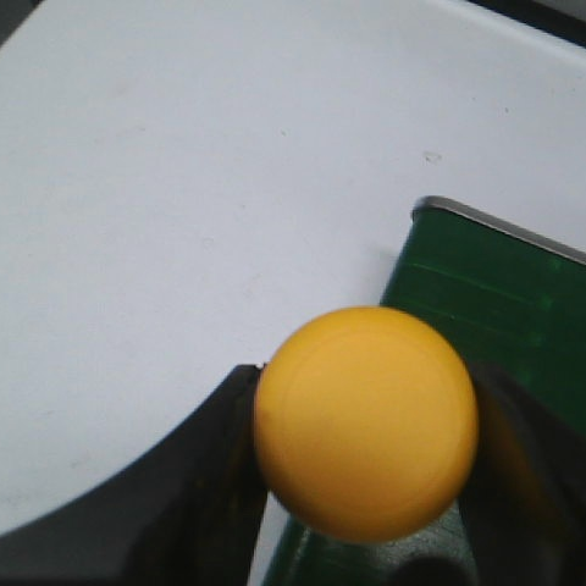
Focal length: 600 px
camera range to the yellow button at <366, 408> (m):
0.100
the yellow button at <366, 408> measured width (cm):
3.8
